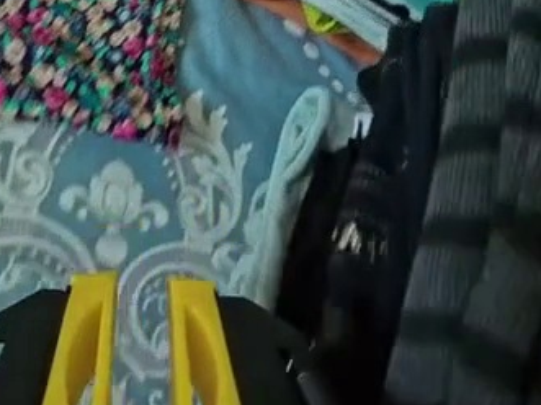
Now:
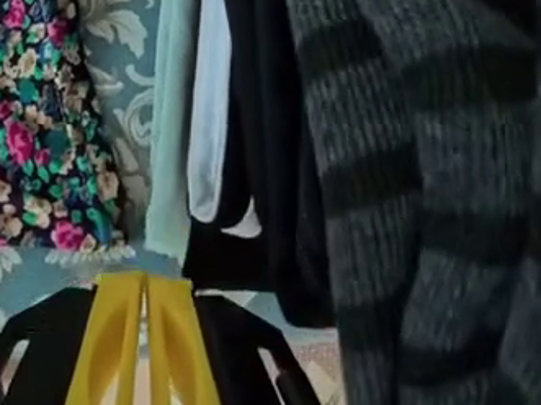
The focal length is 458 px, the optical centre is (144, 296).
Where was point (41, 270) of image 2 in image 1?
out of view
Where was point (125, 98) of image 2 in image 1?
out of view
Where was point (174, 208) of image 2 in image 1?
out of view
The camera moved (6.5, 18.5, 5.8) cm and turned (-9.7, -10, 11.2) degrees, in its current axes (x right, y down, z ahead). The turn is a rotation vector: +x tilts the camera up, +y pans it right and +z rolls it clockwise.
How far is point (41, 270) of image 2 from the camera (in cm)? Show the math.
In image 1: out of view, so can't triangulate
Depth: about 20.9 cm
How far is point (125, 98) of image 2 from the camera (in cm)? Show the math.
In image 1: out of view, so can't triangulate
Depth: about 20.8 cm
